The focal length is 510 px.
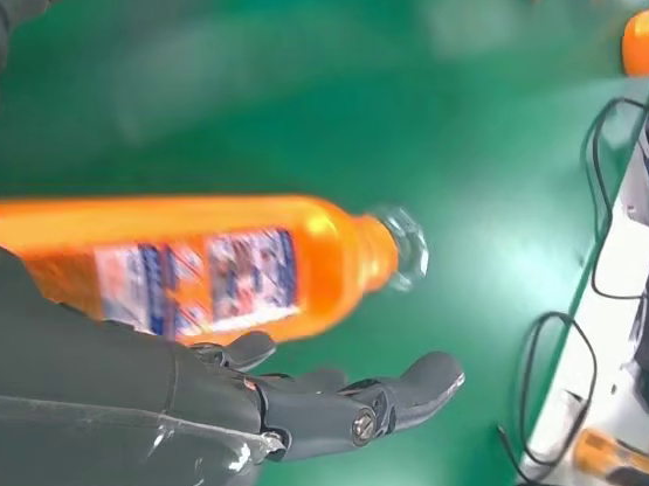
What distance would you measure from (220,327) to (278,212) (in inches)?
2.73

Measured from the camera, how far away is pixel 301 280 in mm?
267

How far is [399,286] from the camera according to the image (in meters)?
0.439

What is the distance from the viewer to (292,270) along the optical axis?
26.3 centimetres

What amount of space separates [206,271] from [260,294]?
0.032 metres

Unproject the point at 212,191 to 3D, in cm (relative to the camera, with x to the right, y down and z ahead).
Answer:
(-7.0, -3.3, 31.8)

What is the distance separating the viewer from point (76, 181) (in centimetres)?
26.8

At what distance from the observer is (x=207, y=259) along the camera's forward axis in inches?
9.08

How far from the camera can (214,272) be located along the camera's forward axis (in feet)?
0.762

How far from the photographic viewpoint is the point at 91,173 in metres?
0.273

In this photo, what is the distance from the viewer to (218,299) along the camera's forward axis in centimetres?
23.4

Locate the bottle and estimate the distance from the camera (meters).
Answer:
(190, 268), 0.225 meters

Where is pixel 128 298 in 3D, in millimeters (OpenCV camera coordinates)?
(-81, 23, 208)
